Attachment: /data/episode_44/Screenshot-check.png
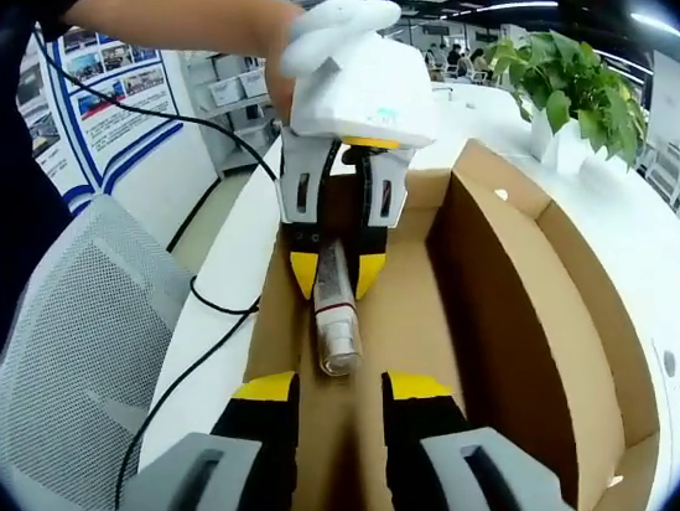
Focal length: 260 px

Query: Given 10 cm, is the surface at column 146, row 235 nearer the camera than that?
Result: no
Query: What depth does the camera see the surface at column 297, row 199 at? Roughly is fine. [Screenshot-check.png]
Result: about 17 cm
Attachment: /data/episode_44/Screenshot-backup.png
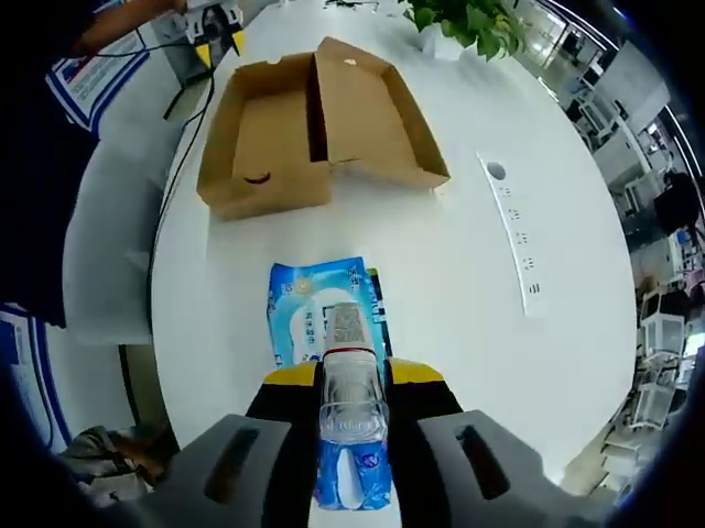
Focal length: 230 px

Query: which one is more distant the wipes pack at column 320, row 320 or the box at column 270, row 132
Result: the box
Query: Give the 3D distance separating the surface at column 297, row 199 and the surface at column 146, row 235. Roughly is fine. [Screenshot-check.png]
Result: about 23 cm
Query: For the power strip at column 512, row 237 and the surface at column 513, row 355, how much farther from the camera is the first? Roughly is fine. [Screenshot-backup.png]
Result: about 5 cm
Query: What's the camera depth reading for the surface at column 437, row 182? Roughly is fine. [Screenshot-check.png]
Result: about 23 cm
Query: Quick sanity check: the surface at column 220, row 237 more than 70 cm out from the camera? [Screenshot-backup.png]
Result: no
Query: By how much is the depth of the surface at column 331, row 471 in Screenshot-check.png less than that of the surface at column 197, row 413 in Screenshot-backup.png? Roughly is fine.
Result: 9 cm
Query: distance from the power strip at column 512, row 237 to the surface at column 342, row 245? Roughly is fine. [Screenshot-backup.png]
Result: about 27 cm
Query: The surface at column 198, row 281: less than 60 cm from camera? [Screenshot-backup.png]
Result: yes
